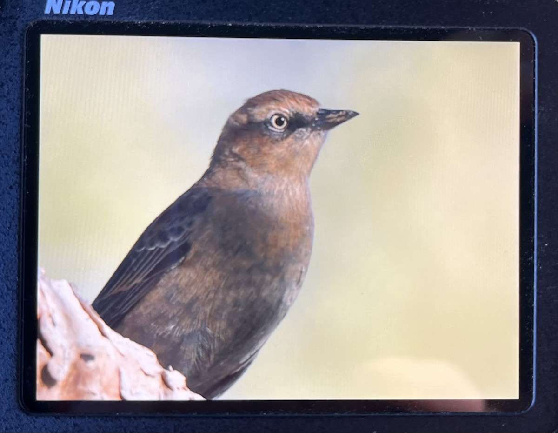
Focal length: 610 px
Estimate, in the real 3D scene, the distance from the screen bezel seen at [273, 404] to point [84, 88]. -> 50 mm
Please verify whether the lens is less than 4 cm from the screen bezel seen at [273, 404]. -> no
